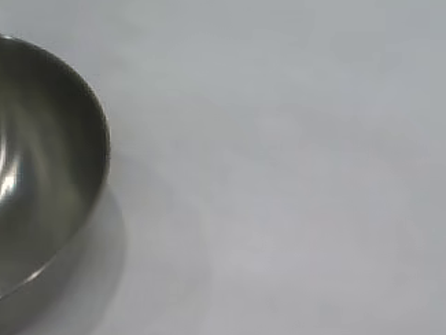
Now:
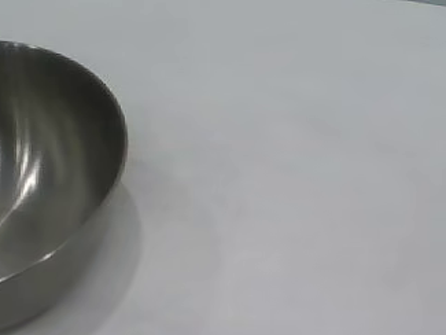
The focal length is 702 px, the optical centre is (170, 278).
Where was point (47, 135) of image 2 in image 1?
[26, 129]
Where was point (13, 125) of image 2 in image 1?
out of view
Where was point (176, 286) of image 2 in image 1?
[165, 292]
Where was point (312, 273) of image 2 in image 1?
[306, 276]
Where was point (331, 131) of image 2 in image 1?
[320, 118]
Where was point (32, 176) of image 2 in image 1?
[10, 173]
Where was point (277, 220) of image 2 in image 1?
[268, 217]
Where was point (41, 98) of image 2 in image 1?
[16, 91]
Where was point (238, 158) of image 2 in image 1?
[224, 150]
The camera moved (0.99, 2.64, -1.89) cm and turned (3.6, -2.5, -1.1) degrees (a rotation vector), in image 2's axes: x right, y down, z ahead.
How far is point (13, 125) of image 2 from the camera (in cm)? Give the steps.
In image 1: out of view, so can't triangulate
Depth by eye ≈ 42.2 cm
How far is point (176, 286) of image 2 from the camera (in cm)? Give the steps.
In image 1: (165, 292)
Lens distortion: small
Corrected for the turn = (165, 292) rotated by (-3.6, 2.5, 1.1) degrees = (195, 336)
Parallax in y = 336 - 286 = 50 px
Pixels from centre = 336 - 278 = 58 px
Depth = (focal length × move down - pixels from centre × move ahead) / parallax = (702 × 2.64 - 58 × (-1.89)) / 50 = (1853.28 - (-109.62)) / 50 = 1962.9 / 50 = 39.3 cm
